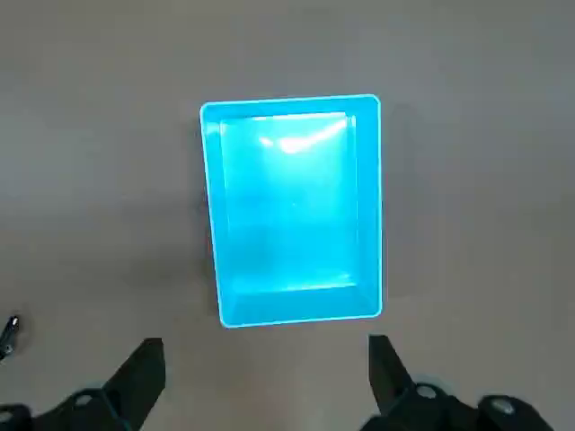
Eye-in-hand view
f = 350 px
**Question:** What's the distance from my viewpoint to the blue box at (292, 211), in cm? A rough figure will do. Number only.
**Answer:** 58

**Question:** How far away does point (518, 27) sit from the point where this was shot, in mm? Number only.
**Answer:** 541

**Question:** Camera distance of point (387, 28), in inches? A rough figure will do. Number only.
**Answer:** 21

